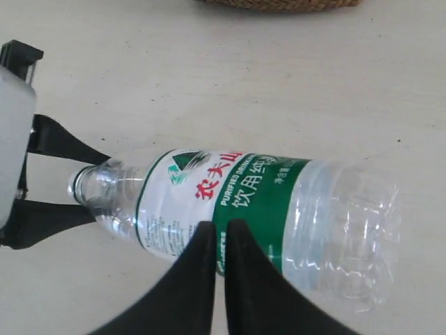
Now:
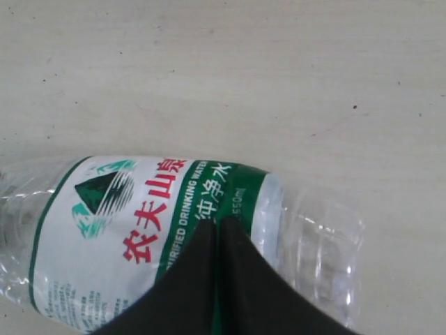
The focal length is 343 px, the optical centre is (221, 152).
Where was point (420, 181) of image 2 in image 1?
out of view
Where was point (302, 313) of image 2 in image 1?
on the gripper
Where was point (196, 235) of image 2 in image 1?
on the gripper
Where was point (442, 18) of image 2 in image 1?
out of view
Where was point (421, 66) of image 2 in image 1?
out of view
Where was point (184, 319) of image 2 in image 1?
on the gripper
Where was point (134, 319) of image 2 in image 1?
on the gripper
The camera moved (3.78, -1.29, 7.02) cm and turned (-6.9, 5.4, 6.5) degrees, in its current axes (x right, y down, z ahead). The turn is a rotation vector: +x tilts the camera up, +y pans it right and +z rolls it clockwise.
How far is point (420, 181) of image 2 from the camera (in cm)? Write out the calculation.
In image 1: out of view, so can't triangulate
Depth ≈ 14.0 cm
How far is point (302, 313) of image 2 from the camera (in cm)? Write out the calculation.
In image 1: it moves with the camera, so can't triangulate
Depth ≈ 6.6 cm
